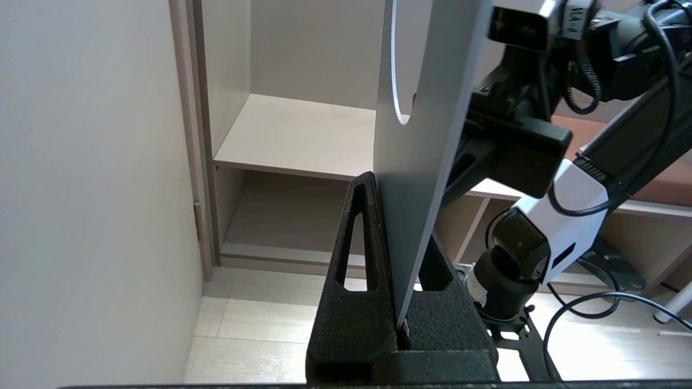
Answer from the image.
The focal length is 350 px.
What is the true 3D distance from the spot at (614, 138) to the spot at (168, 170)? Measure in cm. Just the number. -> 69.1
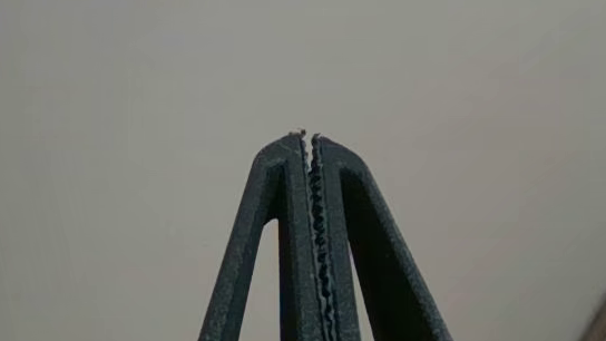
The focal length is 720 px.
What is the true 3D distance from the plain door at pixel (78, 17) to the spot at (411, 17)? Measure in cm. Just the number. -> 23.5
